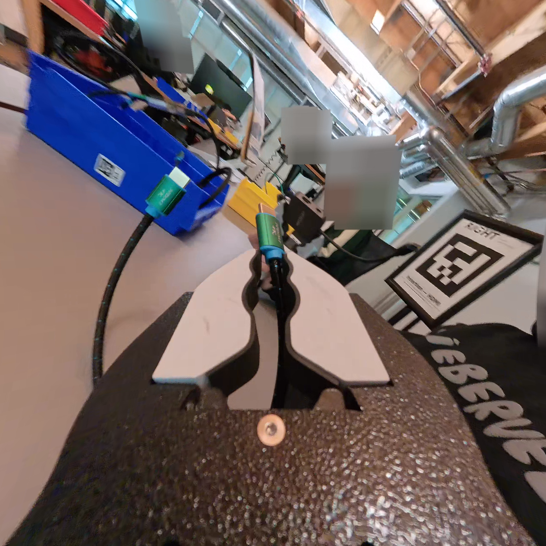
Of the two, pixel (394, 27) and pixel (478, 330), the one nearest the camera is pixel (478, 330).
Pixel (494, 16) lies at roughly 2.318 m from the camera.
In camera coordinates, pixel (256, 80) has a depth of 1.116 m.
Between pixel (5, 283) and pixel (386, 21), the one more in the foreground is pixel (5, 283).
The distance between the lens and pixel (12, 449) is 0.127 m.
